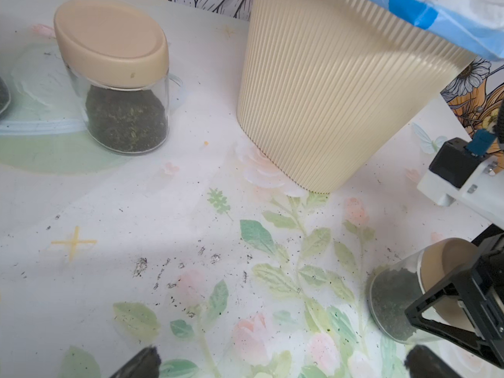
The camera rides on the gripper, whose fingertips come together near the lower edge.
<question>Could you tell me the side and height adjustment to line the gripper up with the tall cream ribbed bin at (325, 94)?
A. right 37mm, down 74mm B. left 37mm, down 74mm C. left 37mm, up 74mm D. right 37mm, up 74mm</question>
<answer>D. right 37mm, up 74mm</answer>
